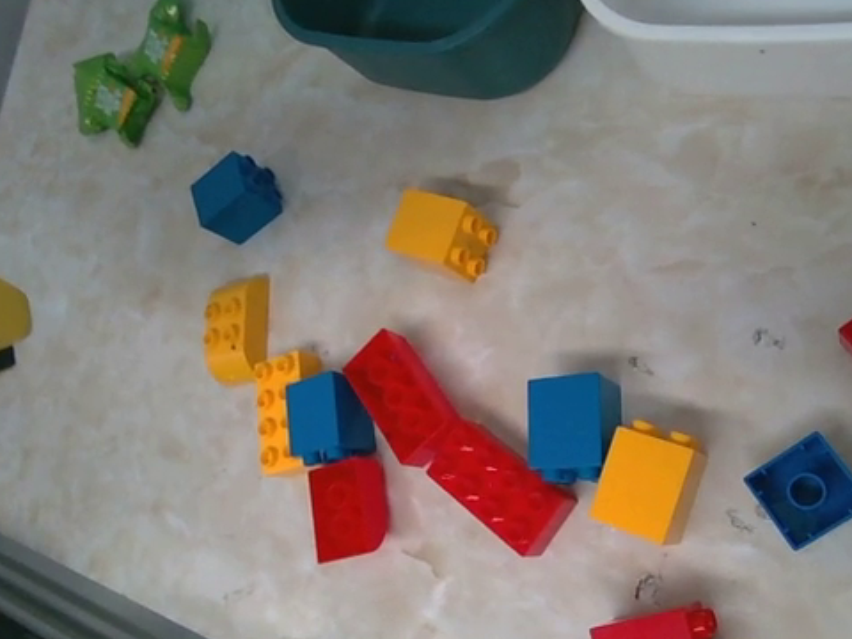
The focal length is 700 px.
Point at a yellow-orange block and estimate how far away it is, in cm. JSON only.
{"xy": [238, 307], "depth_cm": 40.2}
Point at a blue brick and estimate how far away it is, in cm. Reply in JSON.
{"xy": [810, 494], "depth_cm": 25.0}
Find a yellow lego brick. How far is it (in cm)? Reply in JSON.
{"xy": [652, 469], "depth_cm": 26.7}
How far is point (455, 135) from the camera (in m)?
0.375
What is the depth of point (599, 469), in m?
0.284
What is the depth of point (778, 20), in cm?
30.0
